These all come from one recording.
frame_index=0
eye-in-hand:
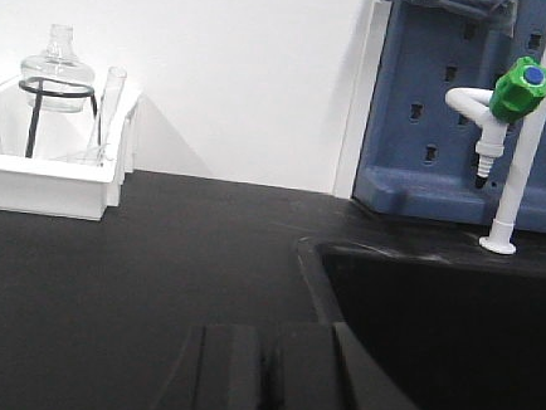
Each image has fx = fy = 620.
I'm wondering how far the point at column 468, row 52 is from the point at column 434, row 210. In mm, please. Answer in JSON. {"result_mm": 223}
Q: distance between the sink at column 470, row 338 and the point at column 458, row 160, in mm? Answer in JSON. {"result_mm": 273}
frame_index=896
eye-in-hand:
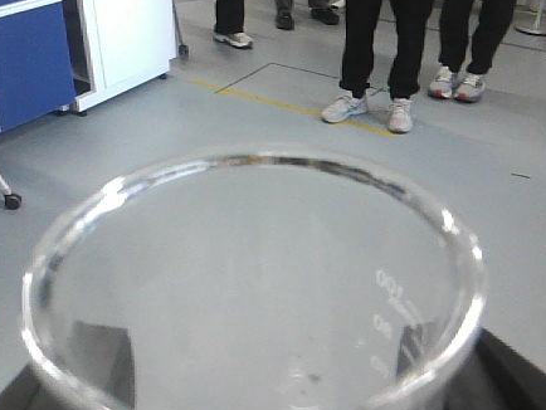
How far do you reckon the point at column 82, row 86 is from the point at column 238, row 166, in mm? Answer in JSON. {"result_mm": 2836}
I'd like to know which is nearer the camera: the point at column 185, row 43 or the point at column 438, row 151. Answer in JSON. {"result": "point at column 438, row 151"}
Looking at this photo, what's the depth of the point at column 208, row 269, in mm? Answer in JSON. {"result_mm": 122}
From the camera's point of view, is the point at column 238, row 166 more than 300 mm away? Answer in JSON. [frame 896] {"result": false}
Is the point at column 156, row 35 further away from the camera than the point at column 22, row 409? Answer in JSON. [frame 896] {"result": true}
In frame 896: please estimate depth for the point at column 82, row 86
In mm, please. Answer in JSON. {"result_mm": 2780}
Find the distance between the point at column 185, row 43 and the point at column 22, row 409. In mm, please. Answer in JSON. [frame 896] {"result_mm": 3758}
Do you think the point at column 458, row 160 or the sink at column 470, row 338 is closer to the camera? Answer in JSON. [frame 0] {"result": "sink at column 470, row 338"}
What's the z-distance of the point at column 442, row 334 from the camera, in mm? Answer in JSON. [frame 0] {"result_mm": 749}
